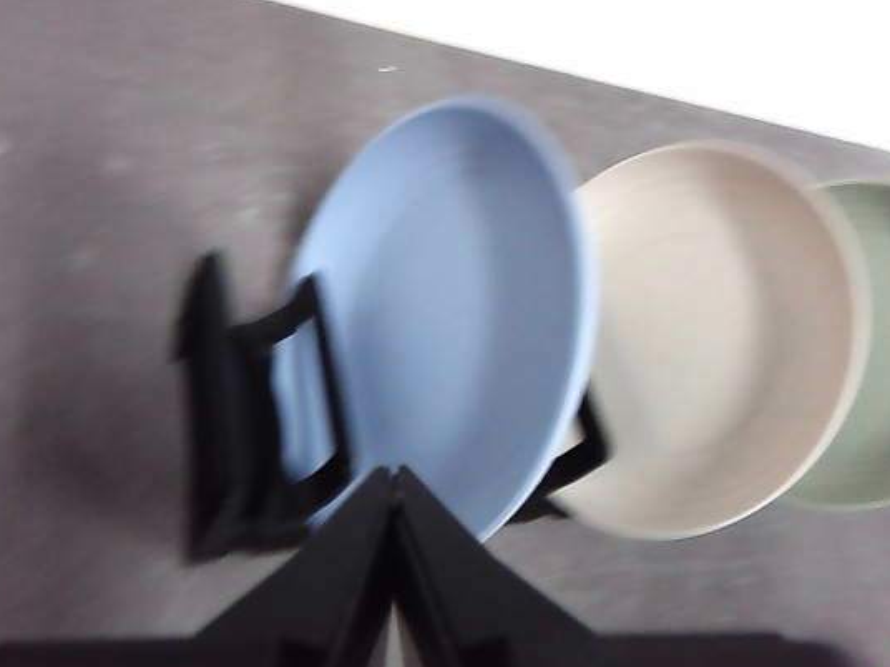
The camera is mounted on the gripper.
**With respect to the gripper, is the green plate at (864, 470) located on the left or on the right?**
Going by the photo, right.

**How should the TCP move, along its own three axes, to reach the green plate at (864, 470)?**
The gripper should go 27.1 cm to the right, 15.2 cm down and 27.7 cm forward.

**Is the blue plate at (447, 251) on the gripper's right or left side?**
Confirmed: right.

